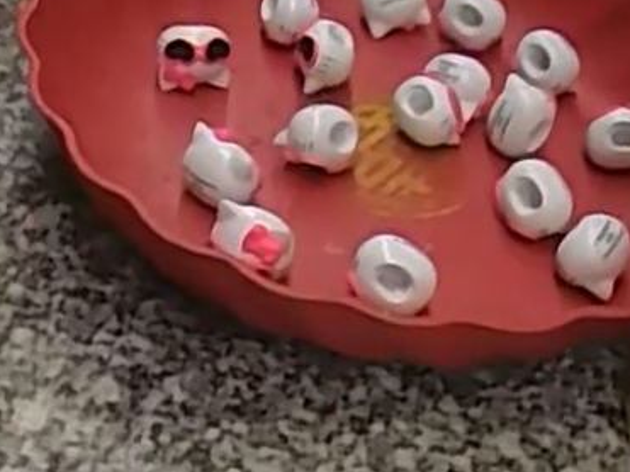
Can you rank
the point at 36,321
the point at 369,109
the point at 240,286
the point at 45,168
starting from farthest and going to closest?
1. the point at 369,109
2. the point at 45,168
3. the point at 36,321
4. the point at 240,286

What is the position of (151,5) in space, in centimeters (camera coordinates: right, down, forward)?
(-5.9, -8.3, 41.6)

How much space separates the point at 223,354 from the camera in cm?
33.3

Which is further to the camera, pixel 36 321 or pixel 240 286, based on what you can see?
pixel 36 321

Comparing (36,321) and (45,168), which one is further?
(45,168)

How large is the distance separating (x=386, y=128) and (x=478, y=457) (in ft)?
0.47

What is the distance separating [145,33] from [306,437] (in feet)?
0.56

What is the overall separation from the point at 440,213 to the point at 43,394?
151 mm

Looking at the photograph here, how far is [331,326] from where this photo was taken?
29.6 centimetres

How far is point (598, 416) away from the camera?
1.107 ft

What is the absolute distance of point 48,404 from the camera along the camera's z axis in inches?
12.24

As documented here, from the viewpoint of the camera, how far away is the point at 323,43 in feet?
1.37

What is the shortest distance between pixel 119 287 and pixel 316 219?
2.81 inches

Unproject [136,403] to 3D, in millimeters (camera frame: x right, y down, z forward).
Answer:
(-49, 46, 315)

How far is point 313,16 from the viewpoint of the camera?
434 millimetres

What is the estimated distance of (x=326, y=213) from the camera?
1.257ft

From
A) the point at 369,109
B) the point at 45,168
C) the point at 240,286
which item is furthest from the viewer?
the point at 369,109

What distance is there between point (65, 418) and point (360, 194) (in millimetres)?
134

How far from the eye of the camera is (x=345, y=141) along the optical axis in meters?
0.38

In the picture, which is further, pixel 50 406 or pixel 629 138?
pixel 629 138

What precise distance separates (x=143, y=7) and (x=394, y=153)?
0.10m

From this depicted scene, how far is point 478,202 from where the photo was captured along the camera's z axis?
395mm

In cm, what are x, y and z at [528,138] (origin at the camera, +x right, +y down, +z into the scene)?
(7.5, -3.4, 40.6)
